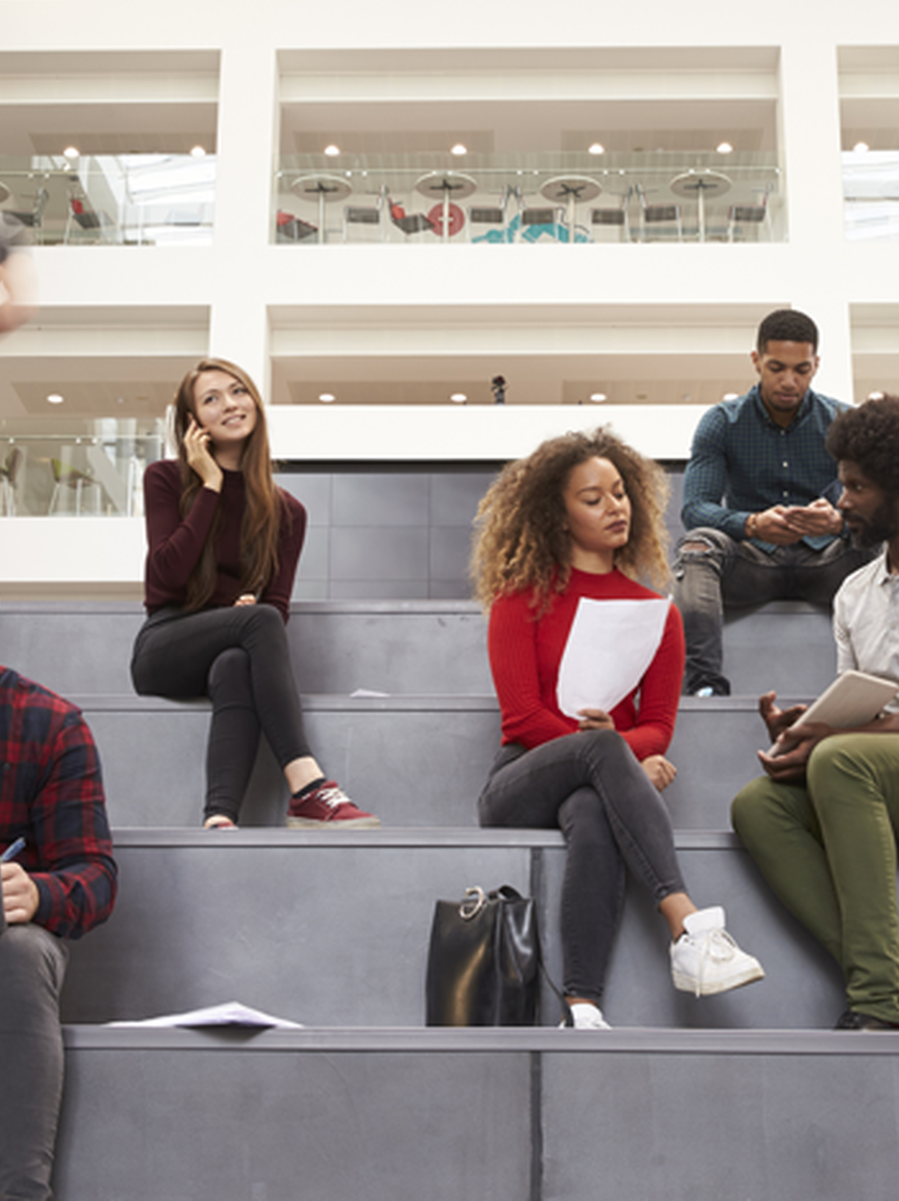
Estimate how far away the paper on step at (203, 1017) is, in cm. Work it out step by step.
Endpoints: (107, 1024), (300, 1026)
Physical size ≈ 28.5 cm
Apparent size = sqrt((300 - 107)^2 + (1026 - 1024)^2) = 193 px
Focal length ≈ 1900 px
Distance = focal length * physical size / apparent size = 1900 * 28.5 / 193 = 280.6 cm
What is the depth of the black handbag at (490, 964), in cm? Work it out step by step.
Endpoints: (476, 887), (476, 1026)
Physical size ≈ 22.5 cm
Apparent size = 1026 - 887 = 139 px
Distance = focal length * physical size / apparent size = 1900 * 22.5 / 139 = 307.6 cm
